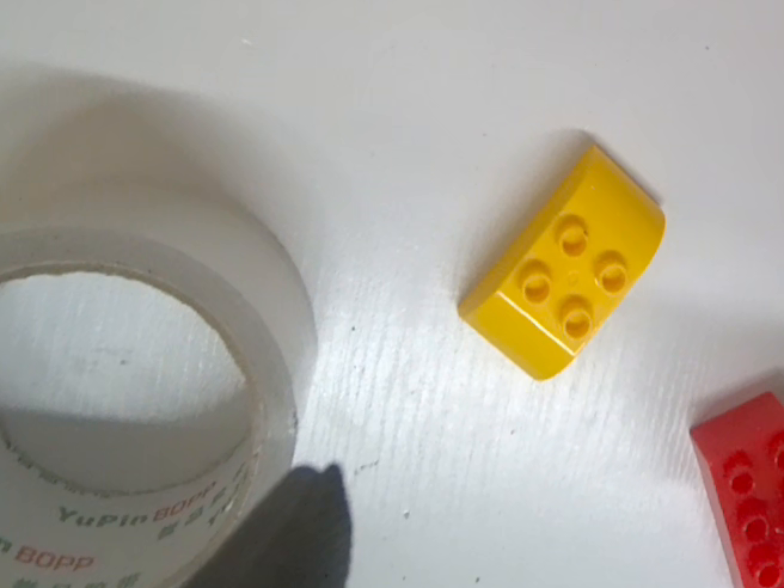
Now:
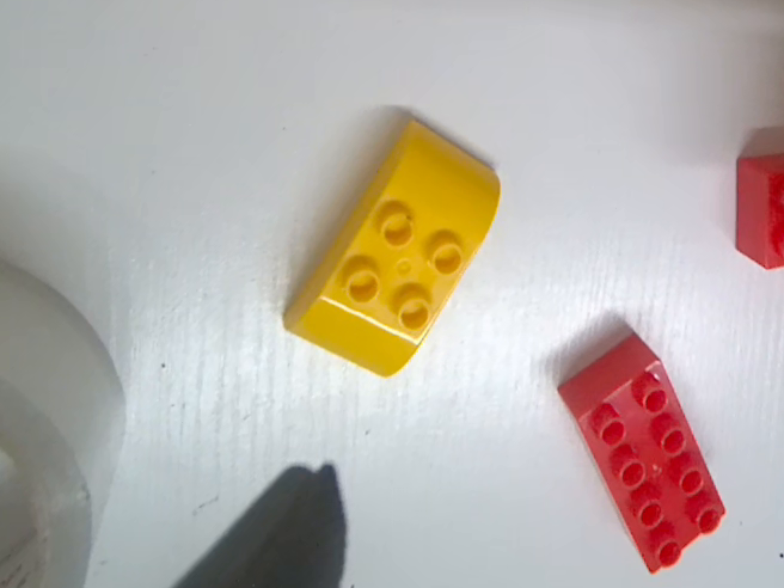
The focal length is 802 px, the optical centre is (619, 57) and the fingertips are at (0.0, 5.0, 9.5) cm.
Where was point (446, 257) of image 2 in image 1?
[612, 276]
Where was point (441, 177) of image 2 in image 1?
[615, 202]
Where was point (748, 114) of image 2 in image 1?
out of view
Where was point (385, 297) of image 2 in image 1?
[553, 303]
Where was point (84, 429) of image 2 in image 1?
[297, 367]
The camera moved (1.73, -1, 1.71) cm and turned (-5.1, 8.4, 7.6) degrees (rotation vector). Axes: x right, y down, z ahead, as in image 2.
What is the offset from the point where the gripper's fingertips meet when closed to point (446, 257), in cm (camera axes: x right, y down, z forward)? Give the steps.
In image 1: (612, 276)
Lens distortion: small
Corrected for the turn = (612, 276) rotated by (5.1, -8.4, -7.6) degrees = (519, 209)
Parallax in x = 519 − 446 = 73 px
Pixels from centre = 519 − 619 = -100 px
Depth = (focal length × move right − pixels from centre × move ahead) ÷ parallax = (802 × 1.73 − (-100) × 1.71) ÷ 73 = (1387.46 − (-171)) ÷ 73 = 1558.46 ÷ 73 = 21.3 cm
Right of the camera ≈ -4.6 cm
Down from the camera ≈ 5.0 cm
From the fingertips = (right, down, depth) − fingertips = (-4.6, 5.0, 21.3) − (0.0, 5.0, 9.5) = (-4.6, 0.0, 11.8) cm
Would the fingertips close on that exact spot? no
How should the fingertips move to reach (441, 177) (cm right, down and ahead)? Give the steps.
In image 1: (615, 202)
Lens distortion: small
Corrected for the turn = (615, 202) rotated by (5.1, -8.4, -7.6) degrees = (512, 137)
Parallax in x = 512 − 441 = 71 px
Pixels from centre = 512 − 619 = -107 px
Depth = (focal length × move right − pixels from centre × move ahead) ÷ parallax = (802 × 1.73 − (-107) × 1.71) ÷ 71 = (1387.46 − (-182.97)) ÷ 71 = 1570.43 ÷ 71 = 22.1 cm
Right of the camera ≈ -4.9 cm
Down from the camera ≈ 3.1 cm
From the fingertips = (right, down, depth) − fingertips = (-4.9, 3.1, 22.1) − (0.0, 5.0, 9.5) = (-4.9, -1.9, 12.6) cm
Would the fingertips close on that exact spot? no
